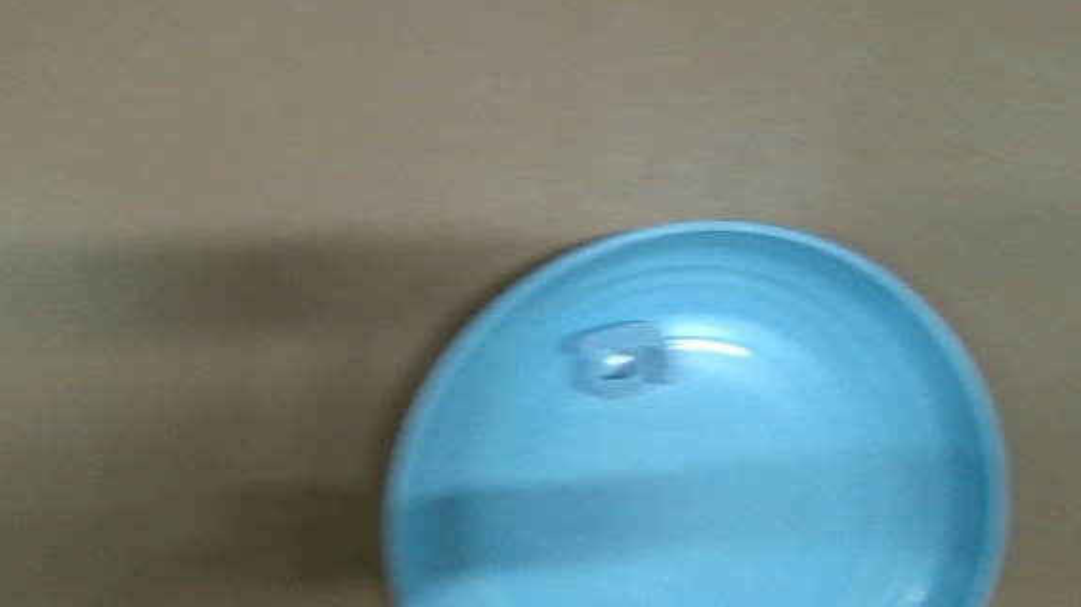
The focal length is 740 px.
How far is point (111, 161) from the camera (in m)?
0.23
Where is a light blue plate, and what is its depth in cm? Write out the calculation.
Pixel: (820, 535)
Endpoints: (394, 602), (994, 410)
Span in the image = √((994 - 394)² + (602 - 410)²) = 630 px
True span ≈ 19.8 cm
Distance = focal length × true span / span in the image = 740 × 19.8 / 630 = 23.3 cm
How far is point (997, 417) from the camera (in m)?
0.26
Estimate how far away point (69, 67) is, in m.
0.23
